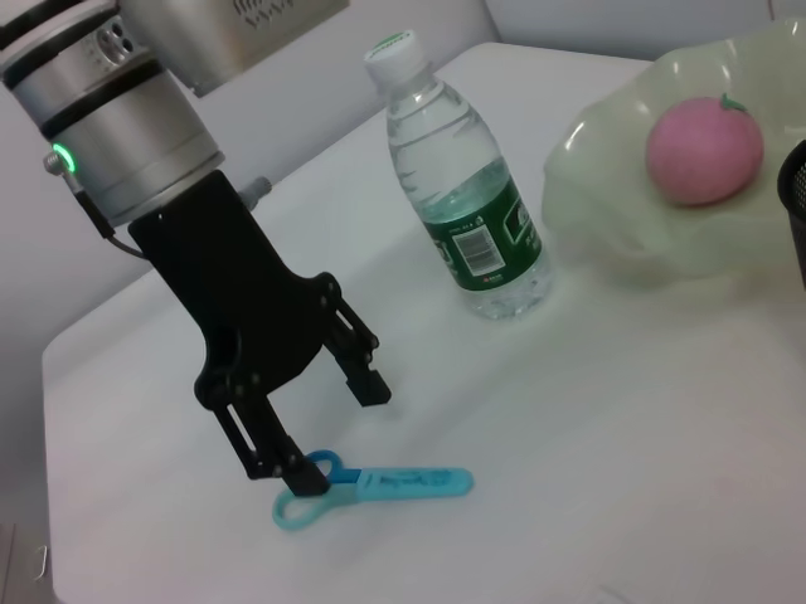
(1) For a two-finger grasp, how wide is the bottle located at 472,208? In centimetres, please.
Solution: About 5.8 centimetres
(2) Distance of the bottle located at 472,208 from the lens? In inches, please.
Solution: About 16.8 inches
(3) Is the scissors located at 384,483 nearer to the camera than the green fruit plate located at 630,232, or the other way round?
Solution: The scissors
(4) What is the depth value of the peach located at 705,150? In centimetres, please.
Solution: About 43.4 centimetres
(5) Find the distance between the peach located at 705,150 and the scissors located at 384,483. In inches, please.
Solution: About 10.2 inches
